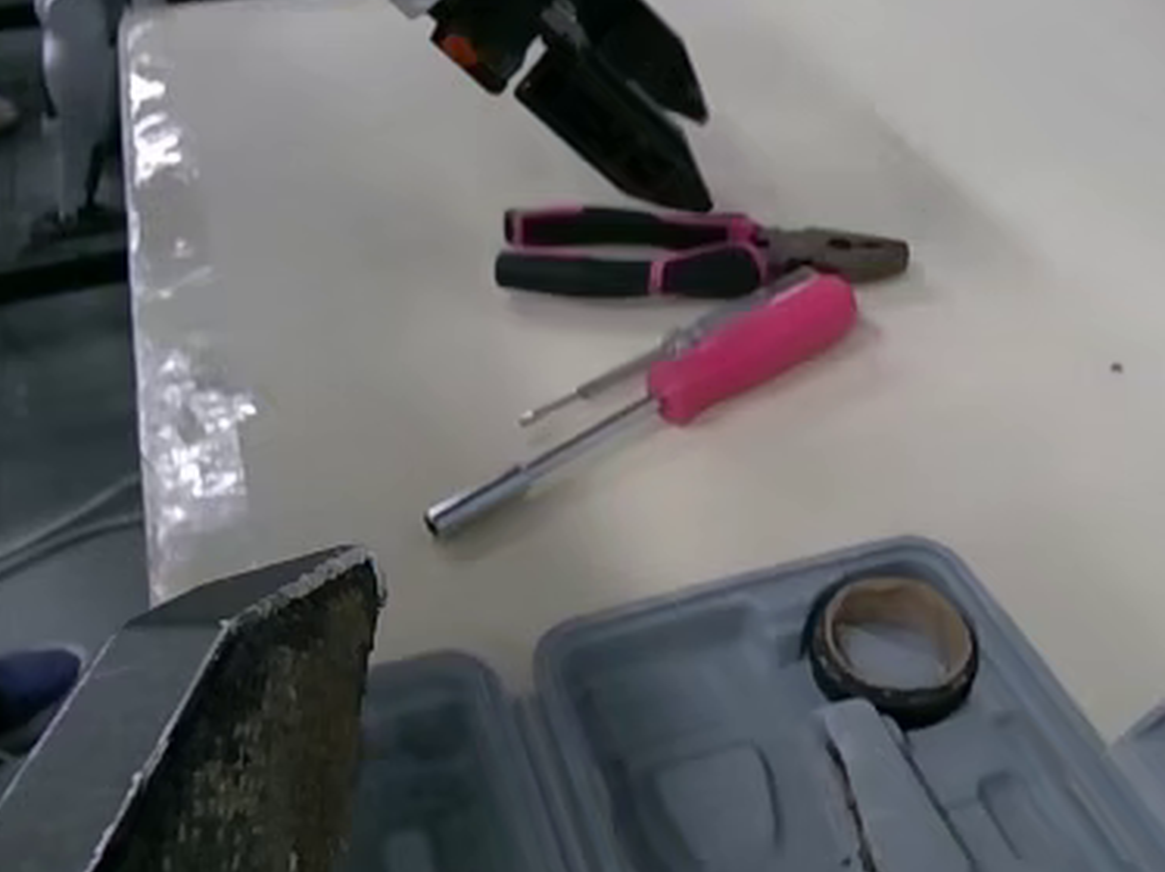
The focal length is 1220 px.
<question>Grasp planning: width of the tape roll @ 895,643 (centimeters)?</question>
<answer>Around 4.3 centimeters</answer>
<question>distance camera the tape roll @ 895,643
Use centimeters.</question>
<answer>Around 31.7 centimeters</answer>
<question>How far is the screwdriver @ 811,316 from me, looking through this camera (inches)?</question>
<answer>Around 16.1 inches</answer>
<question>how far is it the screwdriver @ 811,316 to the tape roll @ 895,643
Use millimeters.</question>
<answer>Around 137 millimeters</answer>
